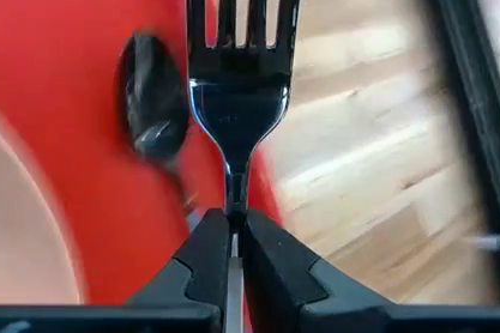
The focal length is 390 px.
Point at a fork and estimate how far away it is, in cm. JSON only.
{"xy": [240, 73], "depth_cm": 9.6}
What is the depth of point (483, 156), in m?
0.35
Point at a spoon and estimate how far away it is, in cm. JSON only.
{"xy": [155, 103], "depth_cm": 18.8}
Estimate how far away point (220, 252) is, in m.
0.08
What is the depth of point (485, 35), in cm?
36.9
